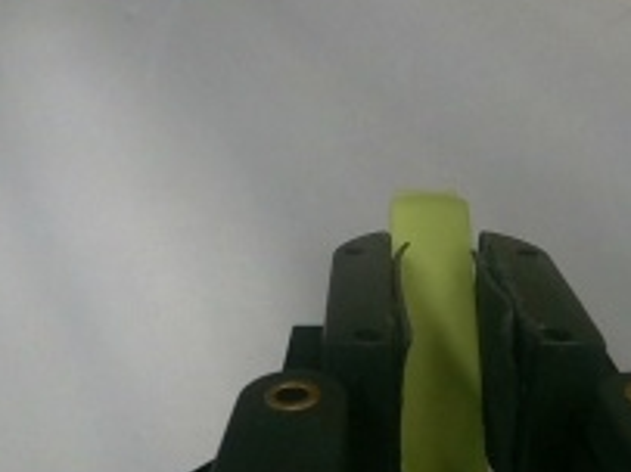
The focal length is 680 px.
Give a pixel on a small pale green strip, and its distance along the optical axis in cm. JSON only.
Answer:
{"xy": [433, 417], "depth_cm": 8.7}

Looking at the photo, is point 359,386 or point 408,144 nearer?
point 359,386

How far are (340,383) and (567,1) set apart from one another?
0.16 metres

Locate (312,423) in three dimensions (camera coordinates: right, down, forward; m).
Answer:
(0.000, 0.018, 0.065)

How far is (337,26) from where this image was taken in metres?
0.20

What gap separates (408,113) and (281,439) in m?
0.13

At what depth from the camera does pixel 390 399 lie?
7.4 centimetres

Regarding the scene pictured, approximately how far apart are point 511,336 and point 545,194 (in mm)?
87

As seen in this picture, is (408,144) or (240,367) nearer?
(240,367)

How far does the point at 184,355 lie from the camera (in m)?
0.15

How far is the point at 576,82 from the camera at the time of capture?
0.18 m

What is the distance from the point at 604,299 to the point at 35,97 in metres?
0.16

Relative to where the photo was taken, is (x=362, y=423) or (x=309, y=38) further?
(x=309, y=38)

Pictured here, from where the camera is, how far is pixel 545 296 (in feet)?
0.27

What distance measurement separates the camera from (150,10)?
0.714ft

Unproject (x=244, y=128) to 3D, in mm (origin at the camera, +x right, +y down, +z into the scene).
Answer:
(-18, -28, 184)

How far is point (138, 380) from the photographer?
5.76 inches

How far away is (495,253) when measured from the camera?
0.09 metres
